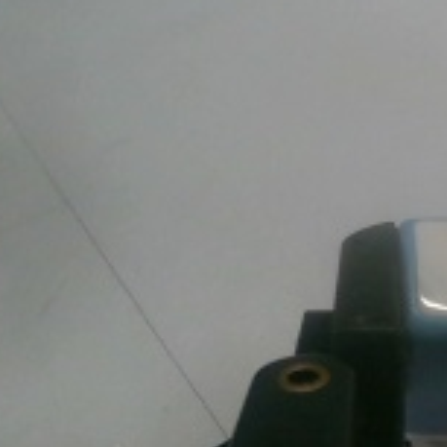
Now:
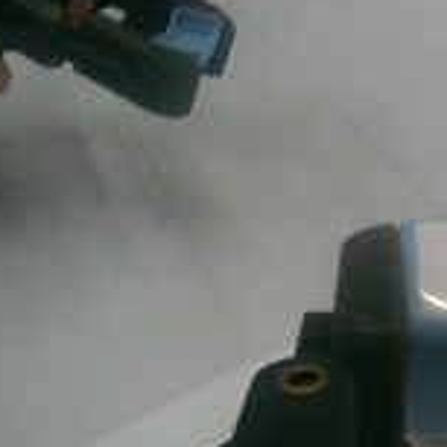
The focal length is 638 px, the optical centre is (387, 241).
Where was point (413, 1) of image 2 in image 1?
[178, 1]
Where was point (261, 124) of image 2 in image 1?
out of view
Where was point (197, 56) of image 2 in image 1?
out of view
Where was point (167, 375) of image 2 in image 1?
out of view
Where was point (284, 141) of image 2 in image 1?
out of view
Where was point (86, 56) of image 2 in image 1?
moved
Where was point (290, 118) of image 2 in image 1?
out of view
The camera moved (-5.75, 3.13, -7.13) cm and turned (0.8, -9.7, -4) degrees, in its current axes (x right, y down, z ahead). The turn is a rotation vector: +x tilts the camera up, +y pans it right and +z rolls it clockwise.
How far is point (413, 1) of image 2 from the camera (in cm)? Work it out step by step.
In image 1: (178, 1)
Lens distortion: small
Corrected for the turn = (178, 1) rotated by (-0.8, 9.7, 4) degrees = (309, 10)
Shift in x = 309 − 413 = -104 px
Pixels from centre = 309 − 387 = -78 px
Depth = (focal length × move right − pixels from centre × move ahead) / shift = (638 × (-5.75) − (-78) × (-7.13)) / (-104) = (-3668.5 − 556.14) / (-104) = -4224.64 / (-104) = 40.6 cm
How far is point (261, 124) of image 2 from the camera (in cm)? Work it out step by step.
In image 1: out of view, so can't triangulate
Estimated depth ≈ 31.7 cm
